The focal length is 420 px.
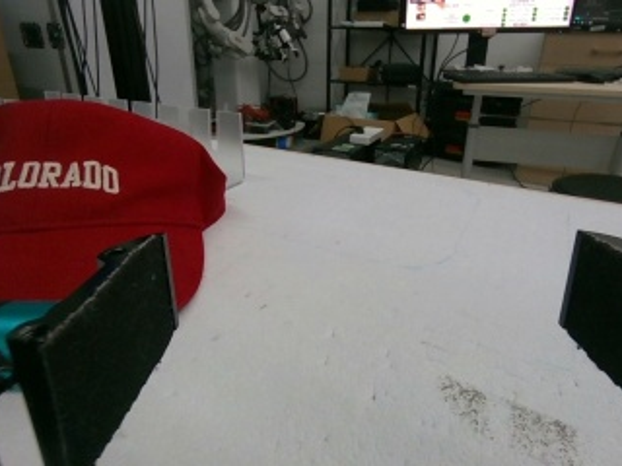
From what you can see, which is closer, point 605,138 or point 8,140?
point 8,140

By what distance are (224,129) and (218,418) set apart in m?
0.30

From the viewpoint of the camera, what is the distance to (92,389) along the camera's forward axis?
0.207 feet

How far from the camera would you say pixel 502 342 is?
201mm

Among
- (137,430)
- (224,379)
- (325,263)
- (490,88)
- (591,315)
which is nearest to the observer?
(591,315)

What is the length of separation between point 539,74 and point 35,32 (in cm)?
214.4

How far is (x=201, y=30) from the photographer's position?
106.44 inches

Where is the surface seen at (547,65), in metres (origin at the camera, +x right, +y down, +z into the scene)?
(1.227, -0.874, 2.147)

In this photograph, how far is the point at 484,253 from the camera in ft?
0.93

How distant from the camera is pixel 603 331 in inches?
3.23

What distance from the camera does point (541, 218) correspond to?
1.104 feet

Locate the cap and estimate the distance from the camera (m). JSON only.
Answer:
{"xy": [57, 195], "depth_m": 0.262}

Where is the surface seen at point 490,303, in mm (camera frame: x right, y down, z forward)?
(99, 39, 230)

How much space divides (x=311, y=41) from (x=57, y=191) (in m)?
3.24

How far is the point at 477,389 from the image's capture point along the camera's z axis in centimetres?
17.4

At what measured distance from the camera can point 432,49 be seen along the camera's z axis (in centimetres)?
292.0

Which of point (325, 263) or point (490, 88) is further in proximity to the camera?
point (490, 88)

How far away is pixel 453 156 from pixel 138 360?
2966 millimetres
